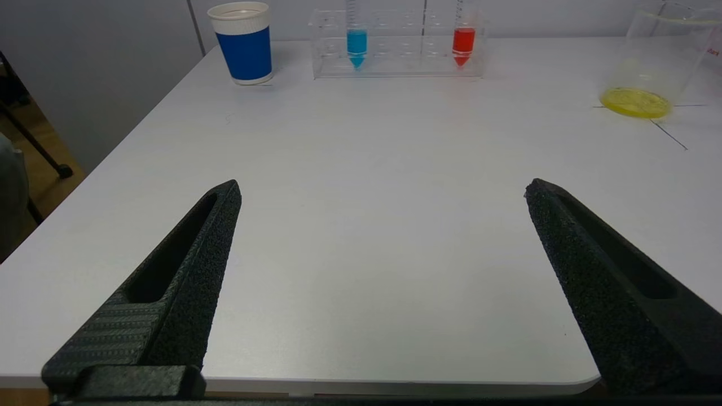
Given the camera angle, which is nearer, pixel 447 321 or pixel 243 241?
pixel 447 321

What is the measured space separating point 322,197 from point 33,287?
225 mm

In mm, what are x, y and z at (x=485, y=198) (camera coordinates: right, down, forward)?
(112, -1, 318)

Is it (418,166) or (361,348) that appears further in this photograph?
(418,166)

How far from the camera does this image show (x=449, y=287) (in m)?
0.25

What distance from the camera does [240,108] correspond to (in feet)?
1.51

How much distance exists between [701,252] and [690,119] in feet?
0.76

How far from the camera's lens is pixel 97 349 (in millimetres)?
63

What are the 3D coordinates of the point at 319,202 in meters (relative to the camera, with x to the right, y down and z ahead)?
(-0.033, 0.002, 0.320)

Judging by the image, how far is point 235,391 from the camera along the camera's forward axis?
0.21 meters

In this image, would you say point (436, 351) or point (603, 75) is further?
point (603, 75)

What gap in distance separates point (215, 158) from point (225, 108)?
0.368 feet

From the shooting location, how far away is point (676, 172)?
340mm

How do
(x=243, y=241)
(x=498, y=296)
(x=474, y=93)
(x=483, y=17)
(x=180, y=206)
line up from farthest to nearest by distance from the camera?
(x=483, y=17)
(x=474, y=93)
(x=180, y=206)
(x=243, y=241)
(x=498, y=296)

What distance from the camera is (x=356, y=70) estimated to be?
1.741 feet

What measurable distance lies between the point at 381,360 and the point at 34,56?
37.21 inches

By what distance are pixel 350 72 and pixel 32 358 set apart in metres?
0.46

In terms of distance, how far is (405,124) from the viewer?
0.42m

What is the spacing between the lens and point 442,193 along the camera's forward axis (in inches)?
12.79

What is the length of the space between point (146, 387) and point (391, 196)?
275 millimetres

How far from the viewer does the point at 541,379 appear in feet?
0.66

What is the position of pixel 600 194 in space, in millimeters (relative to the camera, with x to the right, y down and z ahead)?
(215, -5, 319)

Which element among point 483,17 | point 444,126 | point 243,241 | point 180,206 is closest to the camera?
point 243,241
